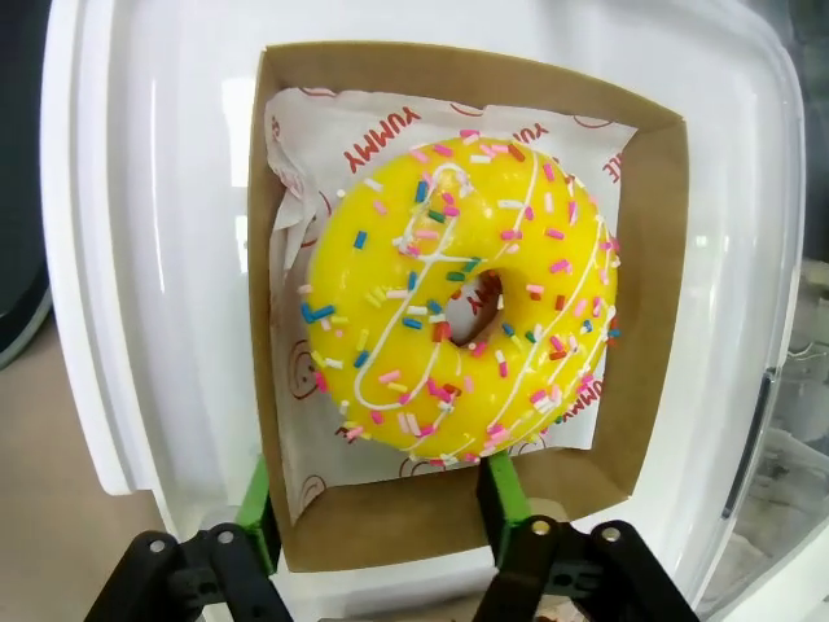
Operator: Q: distance between the brown cardboard holder at 364,525 and the yellow donut at 470,206, in m?
Robot: Around 0.103 meters.
Operator: To pick up the yellow donut at 470,206, how wide is it across, in m?
Robot: Around 0.089 meters.
